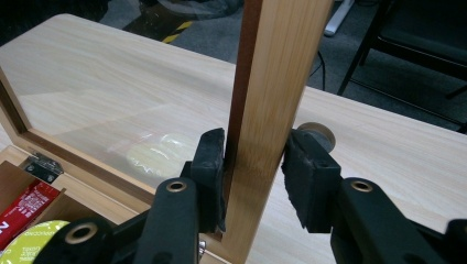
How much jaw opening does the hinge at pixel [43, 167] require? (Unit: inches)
0.7in
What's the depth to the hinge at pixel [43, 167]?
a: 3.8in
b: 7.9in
b
